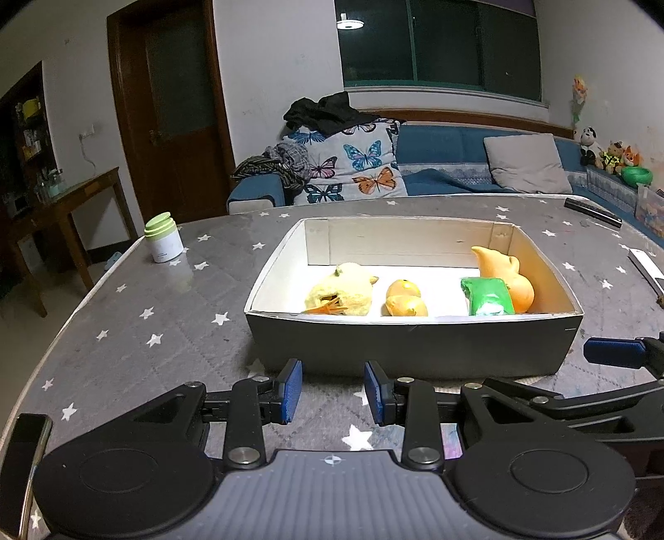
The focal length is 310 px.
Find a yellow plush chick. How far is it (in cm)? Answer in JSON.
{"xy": [342, 291], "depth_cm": 28.1}
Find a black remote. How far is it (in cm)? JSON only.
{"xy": [592, 212], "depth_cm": 51.7}
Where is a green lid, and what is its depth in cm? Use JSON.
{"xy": [160, 223], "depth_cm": 46.6}
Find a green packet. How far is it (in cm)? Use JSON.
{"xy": [488, 295], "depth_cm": 25.0}
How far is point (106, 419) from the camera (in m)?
0.226
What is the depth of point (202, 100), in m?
1.780
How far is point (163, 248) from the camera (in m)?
0.480
